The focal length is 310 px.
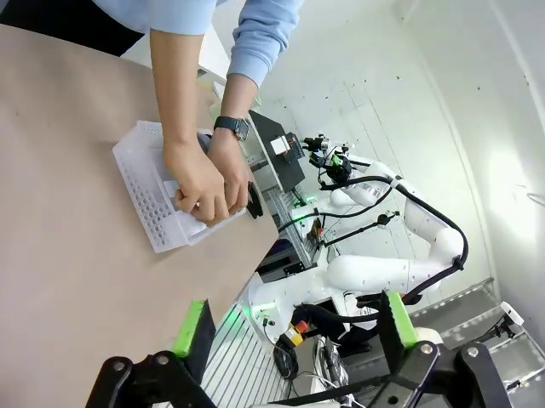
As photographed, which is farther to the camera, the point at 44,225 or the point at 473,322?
the point at 473,322

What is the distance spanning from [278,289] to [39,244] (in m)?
0.786

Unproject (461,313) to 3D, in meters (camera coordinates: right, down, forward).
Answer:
(2.157, 1.193, 2.913)

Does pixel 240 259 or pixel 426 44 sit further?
pixel 426 44

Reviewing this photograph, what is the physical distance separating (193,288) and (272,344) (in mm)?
574

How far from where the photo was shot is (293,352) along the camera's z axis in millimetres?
1113

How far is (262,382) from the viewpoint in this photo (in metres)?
0.849

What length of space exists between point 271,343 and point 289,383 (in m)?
0.196

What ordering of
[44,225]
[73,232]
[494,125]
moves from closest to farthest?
[44,225] < [73,232] < [494,125]

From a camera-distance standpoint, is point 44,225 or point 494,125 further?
point 494,125

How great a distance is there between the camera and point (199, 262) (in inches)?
23.34

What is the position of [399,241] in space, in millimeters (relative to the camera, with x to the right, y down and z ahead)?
(1464, 383, 3334)

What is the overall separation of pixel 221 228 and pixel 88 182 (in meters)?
0.389

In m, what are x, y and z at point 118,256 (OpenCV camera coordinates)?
(-0.218, 0.068, 0.399)

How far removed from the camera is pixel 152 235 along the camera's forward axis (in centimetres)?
47.3

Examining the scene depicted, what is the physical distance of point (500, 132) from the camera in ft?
7.220

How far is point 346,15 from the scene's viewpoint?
292.5 centimetres

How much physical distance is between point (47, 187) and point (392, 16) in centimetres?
379.1

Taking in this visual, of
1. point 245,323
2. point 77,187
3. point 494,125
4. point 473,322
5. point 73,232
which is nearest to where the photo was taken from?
point 73,232

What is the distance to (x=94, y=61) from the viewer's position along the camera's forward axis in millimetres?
477

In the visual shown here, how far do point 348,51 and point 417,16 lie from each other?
0.907 metres

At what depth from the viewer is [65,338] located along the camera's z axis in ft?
0.869

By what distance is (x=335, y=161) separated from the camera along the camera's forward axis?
1.071 meters
